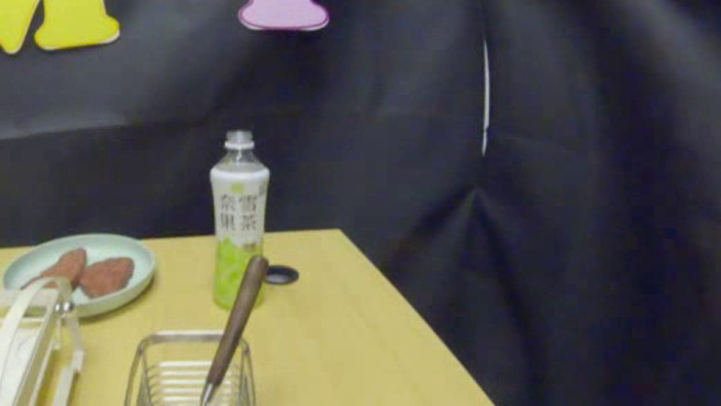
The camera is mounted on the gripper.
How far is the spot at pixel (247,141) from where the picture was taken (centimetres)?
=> 42.1 centimetres.
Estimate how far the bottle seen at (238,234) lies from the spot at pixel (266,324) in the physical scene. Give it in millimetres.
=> 115 millimetres.
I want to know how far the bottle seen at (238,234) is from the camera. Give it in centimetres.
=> 42.6 centimetres.
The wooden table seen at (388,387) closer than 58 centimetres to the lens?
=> Yes.
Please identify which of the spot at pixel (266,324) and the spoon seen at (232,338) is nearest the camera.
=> The spoon seen at (232,338).
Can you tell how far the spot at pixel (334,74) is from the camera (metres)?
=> 0.778 metres.
